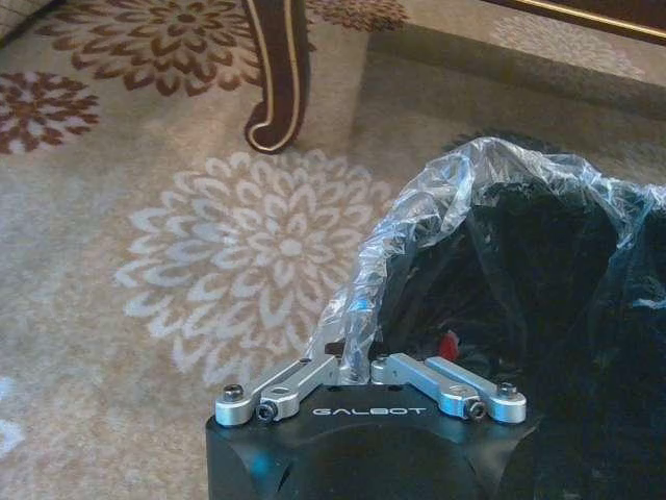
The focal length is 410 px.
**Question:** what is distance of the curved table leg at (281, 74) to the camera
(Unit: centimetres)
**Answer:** 60.0

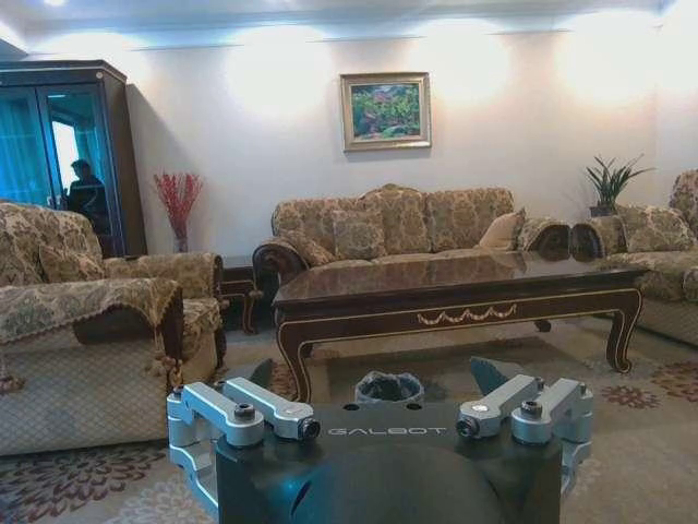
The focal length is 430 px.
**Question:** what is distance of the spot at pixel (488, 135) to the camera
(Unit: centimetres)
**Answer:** 394.5

